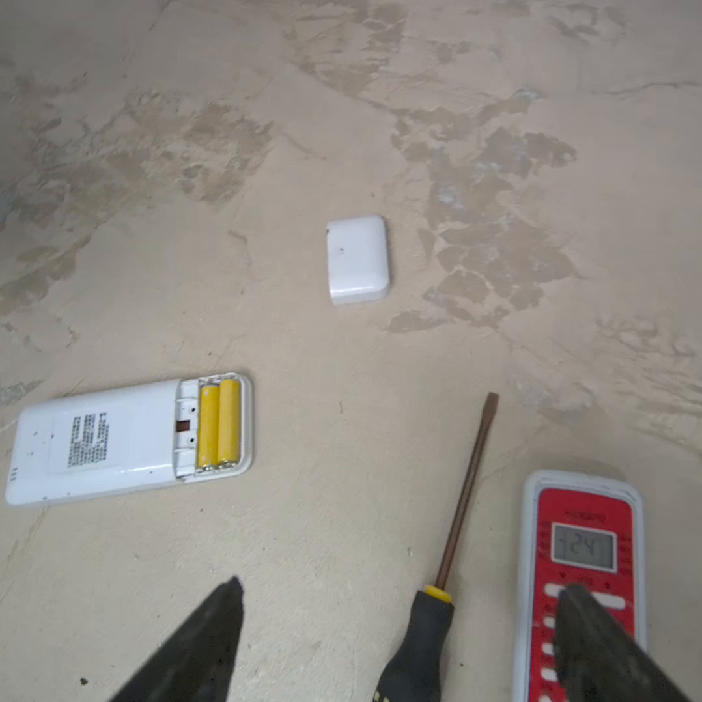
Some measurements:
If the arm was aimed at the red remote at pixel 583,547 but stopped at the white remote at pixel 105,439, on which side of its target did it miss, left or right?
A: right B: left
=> B
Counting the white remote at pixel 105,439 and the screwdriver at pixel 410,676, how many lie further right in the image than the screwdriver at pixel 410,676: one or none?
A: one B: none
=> B
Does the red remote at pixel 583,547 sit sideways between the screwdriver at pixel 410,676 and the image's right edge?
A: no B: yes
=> B
